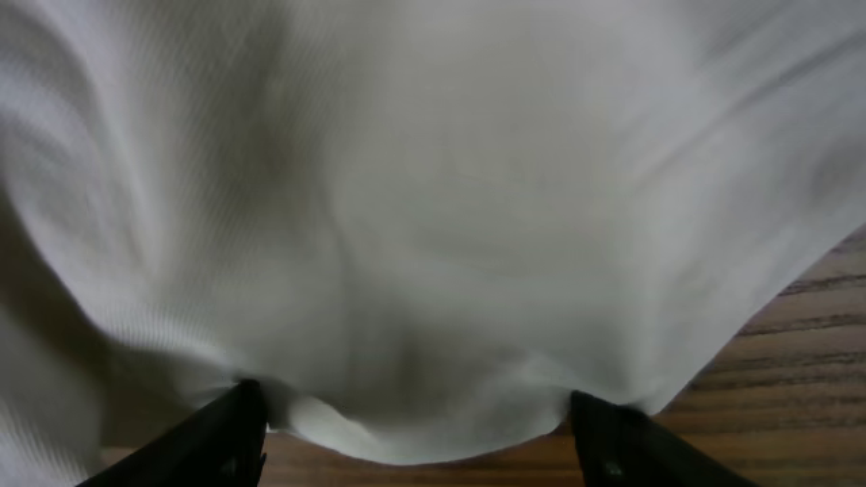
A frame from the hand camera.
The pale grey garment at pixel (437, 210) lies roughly 49 millimetres from the fingertips.
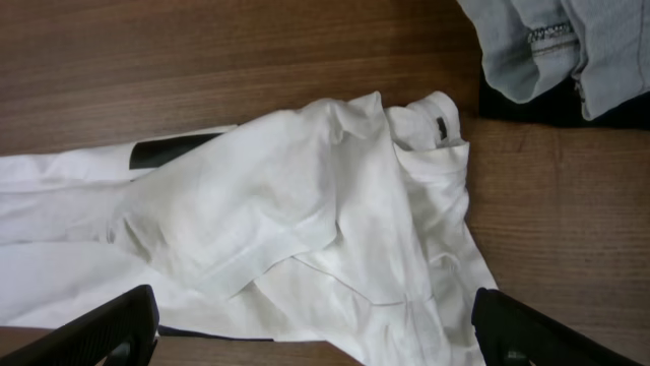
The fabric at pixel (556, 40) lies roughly 157 millimetres from the fingertips.
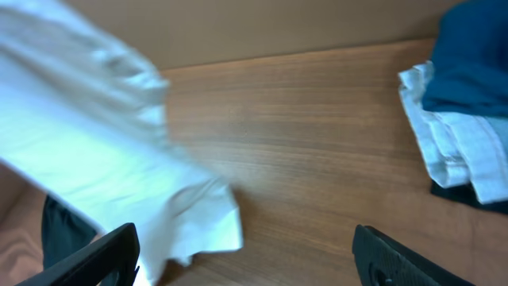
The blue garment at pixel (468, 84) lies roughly 325 millimetres from the fingertips.
